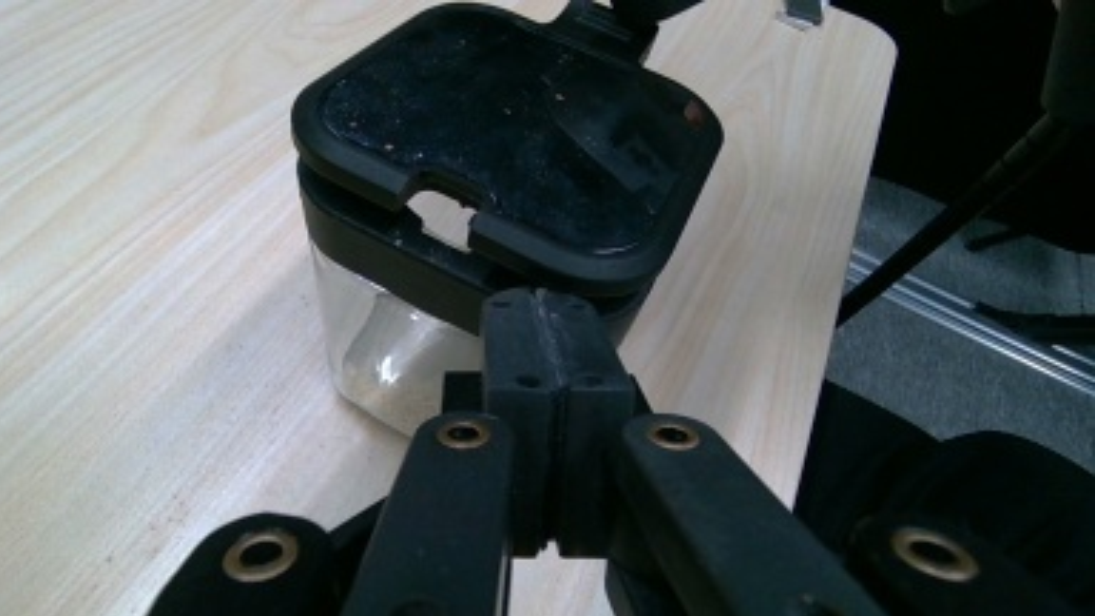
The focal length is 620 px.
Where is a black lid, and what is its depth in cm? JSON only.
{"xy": [500, 109], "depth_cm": 12.5}
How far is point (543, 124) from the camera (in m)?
0.125
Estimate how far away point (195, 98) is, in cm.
24.7
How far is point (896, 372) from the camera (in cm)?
102.6
